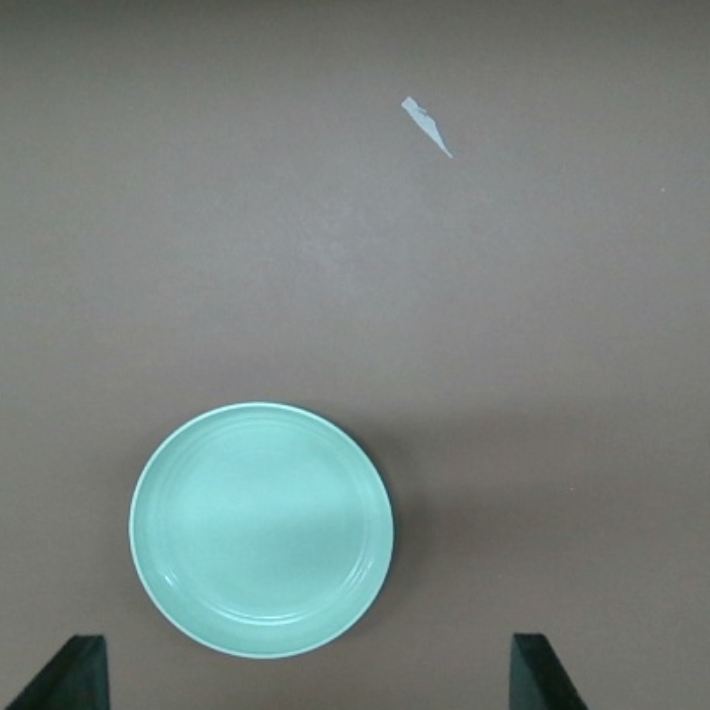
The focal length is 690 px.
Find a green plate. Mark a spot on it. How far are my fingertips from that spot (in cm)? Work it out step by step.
Where the fingertips would meet: at (311, 649), depth ≈ 16.4 cm
Green plate: at (261, 511), depth ≈ 52.8 cm
Ahead = object depth − fingertip depth = 52.8 − 16.4 = 36.4 cm
Right of the fingertips ≈ -6.1 cm
Down from the fingertips ≈ 3.0 cm
Distance = √(ahead² + right² + down²) = √(36.4² + (-6.1)² + 3.0²) = 37.0 cm
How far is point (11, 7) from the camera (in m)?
0.503
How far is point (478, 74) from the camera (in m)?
0.505
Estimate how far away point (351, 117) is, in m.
0.508
